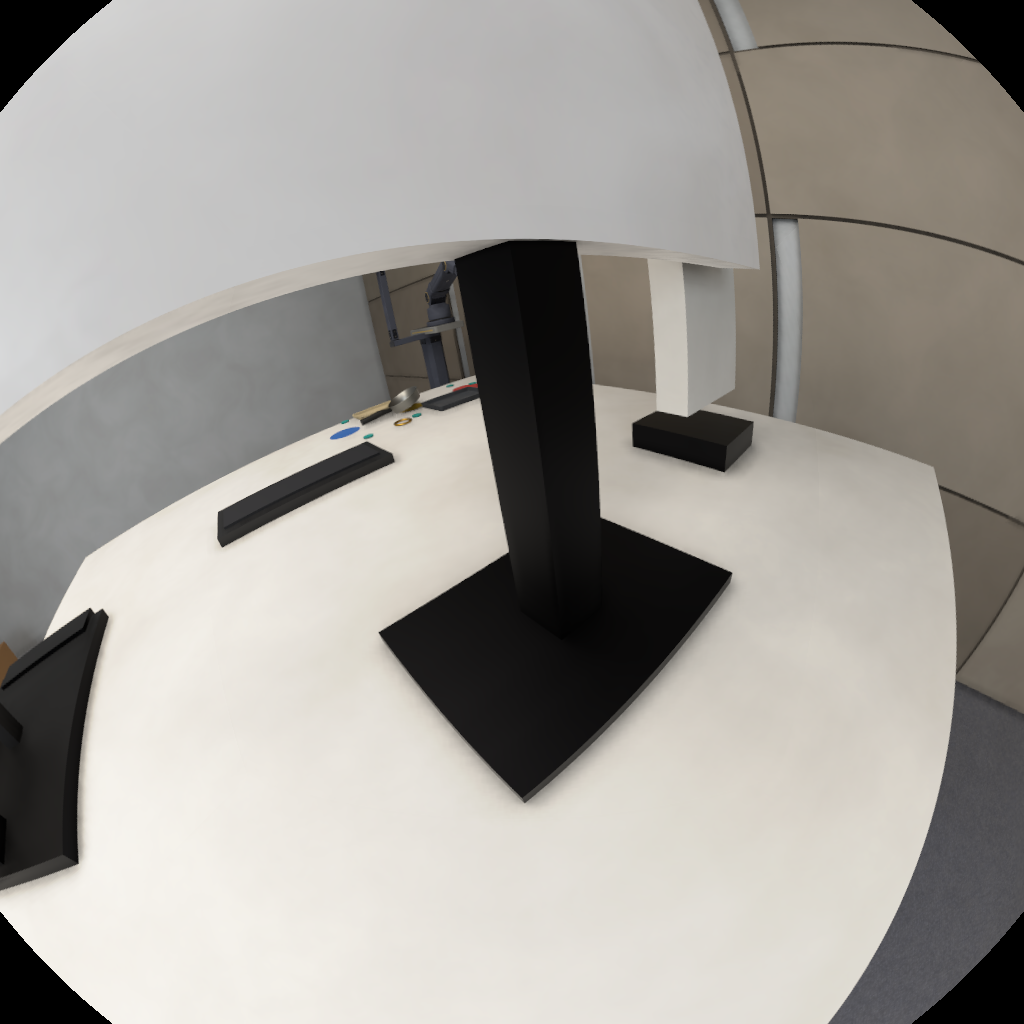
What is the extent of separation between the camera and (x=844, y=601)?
324mm

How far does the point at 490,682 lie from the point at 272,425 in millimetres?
3045

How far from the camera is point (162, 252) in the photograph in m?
0.084

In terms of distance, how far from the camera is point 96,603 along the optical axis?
531mm

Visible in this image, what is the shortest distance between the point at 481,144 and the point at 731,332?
66.8 cm

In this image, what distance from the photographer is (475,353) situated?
26.4 centimetres

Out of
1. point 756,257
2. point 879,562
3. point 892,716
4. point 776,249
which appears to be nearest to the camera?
point 892,716

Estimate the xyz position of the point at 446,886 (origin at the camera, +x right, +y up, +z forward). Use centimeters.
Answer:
(-4.6, -26.2, 18.2)

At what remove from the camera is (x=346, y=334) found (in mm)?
2749

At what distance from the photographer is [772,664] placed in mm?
293

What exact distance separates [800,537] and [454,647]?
0.465m

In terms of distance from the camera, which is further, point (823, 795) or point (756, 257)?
point (756, 257)

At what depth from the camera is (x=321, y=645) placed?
0.407 m

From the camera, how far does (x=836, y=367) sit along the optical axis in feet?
2.496

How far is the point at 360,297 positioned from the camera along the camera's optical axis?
2702 mm

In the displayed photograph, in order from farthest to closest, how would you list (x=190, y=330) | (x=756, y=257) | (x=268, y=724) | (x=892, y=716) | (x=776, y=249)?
(x=190, y=330) → (x=776, y=249) → (x=756, y=257) → (x=268, y=724) → (x=892, y=716)

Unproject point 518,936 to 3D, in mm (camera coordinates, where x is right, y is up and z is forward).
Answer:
(4, -275, 146)

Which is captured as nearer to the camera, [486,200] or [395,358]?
[486,200]

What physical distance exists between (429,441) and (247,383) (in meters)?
2.401

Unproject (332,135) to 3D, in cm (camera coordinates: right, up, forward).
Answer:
(-8.1, 17.0, 10.4)

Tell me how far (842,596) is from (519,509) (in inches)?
15.30

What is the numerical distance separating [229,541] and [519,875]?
78.3 cm

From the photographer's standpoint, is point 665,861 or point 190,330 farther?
point 190,330
